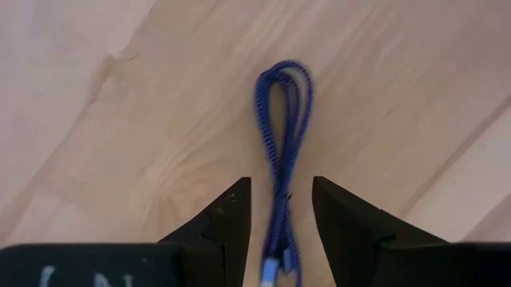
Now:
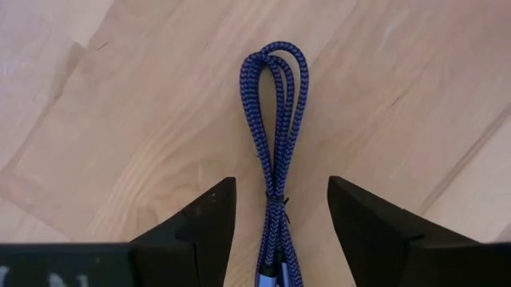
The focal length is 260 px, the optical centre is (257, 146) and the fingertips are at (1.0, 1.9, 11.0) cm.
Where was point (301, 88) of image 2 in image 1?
[306, 103]
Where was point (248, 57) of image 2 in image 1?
[261, 74]
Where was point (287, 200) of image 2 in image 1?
[290, 196]
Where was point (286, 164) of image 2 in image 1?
[291, 165]
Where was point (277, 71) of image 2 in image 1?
[286, 86]
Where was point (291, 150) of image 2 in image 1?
[296, 154]
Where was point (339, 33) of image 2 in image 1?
[343, 52]
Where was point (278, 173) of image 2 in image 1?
[284, 173]
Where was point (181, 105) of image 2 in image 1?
[202, 110]
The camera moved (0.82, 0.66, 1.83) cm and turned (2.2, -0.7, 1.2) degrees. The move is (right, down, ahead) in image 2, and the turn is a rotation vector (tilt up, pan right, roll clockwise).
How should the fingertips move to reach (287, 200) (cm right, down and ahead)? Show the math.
In image 1: (290, 196)
Lens distortion: small
With the camera's turn undone = (290, 196) rotated by (-2.2, 0.7, -1.2) degrees = (295, 206)
Disparity in x = 295 - 287 = 8 px, too small to triangulate
Estimated depth ≈ 13.8 cm
Right of the camera = (x - centre x) * depth / focal length = (287 - 257) * 13.8 / 260 = 1.6 cm
Down from the camera = (y - centre y) * depth / focal length = (200 - 146) * 13.8 / 260 = 2.9 cm
Offset = (right, down, depth) - fingertips = (1.6, 2.9, 13.8) - (1.0, 1.9, 11.0) = (0.6, 1.0, 2.8) cm
Would closing now pinch that exact spot? no
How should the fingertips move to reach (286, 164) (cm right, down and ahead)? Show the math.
In image 1: (291, 165)
Lens distortion: small
With the camera's turn undone = (291, 165) rotated by (-2.2, 0.7, -1.2) degrees = (295, 174)
Disparity in y = 174 - 164 = 10 px
Pixels from centre = 174 - 146 = 28 px
Depth = (focal length * move down - pixels from centre * move ahead) / disparity = (260 * 0.66 - 28 * 1.83) / 10 = (171.6 - 51.24) / 10 = 120.36 / 10 = 12.0 cm
Right of the camera = (x - centre x) * depth / focal length = (286 - 257) * 12.0 / 260 = 1.3 cm
Down from the camera = (y - centre y) * depth / focal length = (164 - 146) * 12.0 / 260 = 0.8 cm
Offset = (right, down, depth) - fingertips = (1.3, 0.8, 12.0) - (1.0, 1.9, 11.0) = (0.3, -1.1, 1.0) cm
Would closing now pinch that exact spot? maybe
